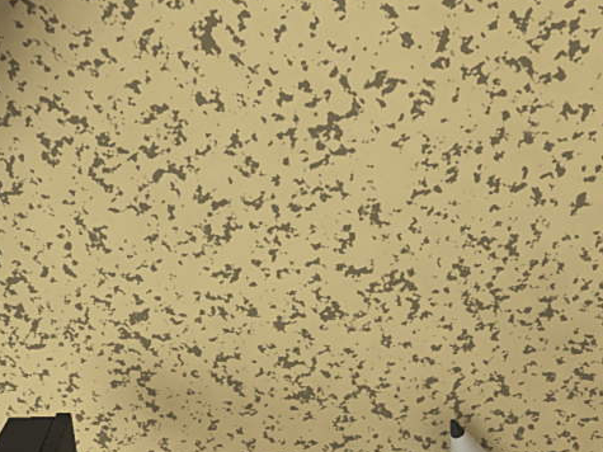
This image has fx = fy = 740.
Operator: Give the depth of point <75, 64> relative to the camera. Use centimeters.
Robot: Roughly 9.3 centimeters.
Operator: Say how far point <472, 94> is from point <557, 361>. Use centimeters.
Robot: Roughly 4.4 centimeters.
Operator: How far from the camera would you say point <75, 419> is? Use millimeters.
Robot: Roughly 120 millimeters.
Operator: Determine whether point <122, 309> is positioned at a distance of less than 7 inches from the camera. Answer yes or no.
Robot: Yes.
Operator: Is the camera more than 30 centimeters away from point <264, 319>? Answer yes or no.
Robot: No.
